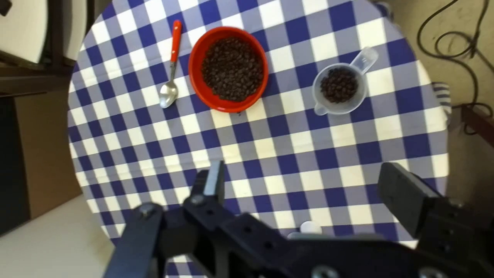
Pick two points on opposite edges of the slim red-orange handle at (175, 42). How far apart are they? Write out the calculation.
True size ~ 8.6 cm
Edges: (173, 61), (178, 20)
Size in the image = sqrt((178 - 173)**2 + (61 - 20)**2) = 41 px
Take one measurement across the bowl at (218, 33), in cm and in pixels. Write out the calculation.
True size ~ 15.7 cm
Edges: (228, 27), (228, 112)
Size in the image = 112 - 27 = 85 px
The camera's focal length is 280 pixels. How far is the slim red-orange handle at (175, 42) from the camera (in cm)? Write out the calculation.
Distance from the camera = focal length * true size / size in the image = 280 * 8.6 / 41 = 58.7 cm
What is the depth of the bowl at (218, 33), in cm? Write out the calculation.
Distance from the camera = focal length * true size / size in the image = 280 * 15.7 / 85 = 51.7 cm
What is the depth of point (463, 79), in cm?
99.8
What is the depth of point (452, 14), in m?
0.96
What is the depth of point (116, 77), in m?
0.69
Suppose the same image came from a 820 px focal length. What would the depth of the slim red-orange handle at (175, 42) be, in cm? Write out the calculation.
Distance from the camera = focal length * true size / size in the image = 820 * 8.6 / 41 = 172.0 cm
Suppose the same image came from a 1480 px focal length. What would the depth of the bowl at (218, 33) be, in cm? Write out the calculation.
Distance from the camera = focal length * true size / size in the image = 1480 * 15.7 / 85 = 273.4 cm
